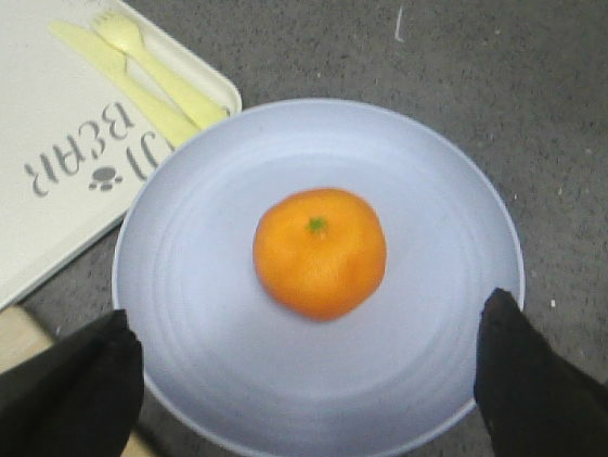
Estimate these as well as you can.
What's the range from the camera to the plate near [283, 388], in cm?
28.9 cm
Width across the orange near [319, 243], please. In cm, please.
7.0 cm
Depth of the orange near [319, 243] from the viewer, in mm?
264 mm
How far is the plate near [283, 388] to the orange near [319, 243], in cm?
8.5 cm
